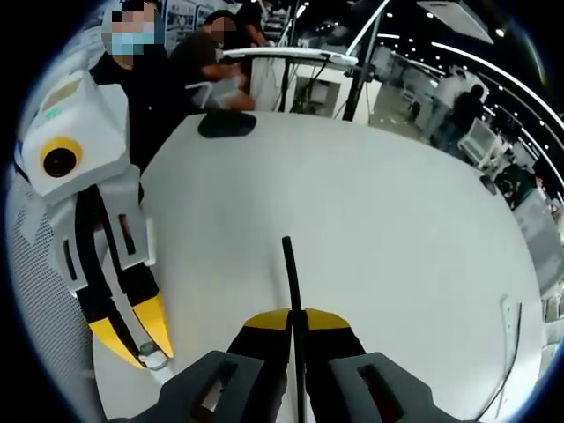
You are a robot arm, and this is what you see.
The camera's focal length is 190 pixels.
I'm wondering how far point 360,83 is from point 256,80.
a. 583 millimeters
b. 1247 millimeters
b.
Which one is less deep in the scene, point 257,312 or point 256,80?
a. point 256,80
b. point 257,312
b.
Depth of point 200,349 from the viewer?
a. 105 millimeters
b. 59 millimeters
a.
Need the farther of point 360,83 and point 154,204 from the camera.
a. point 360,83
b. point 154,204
a.
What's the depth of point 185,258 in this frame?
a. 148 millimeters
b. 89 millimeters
a.
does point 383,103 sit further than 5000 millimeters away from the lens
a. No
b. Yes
a.
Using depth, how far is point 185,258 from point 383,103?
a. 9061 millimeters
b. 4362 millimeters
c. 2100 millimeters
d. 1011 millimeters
b.
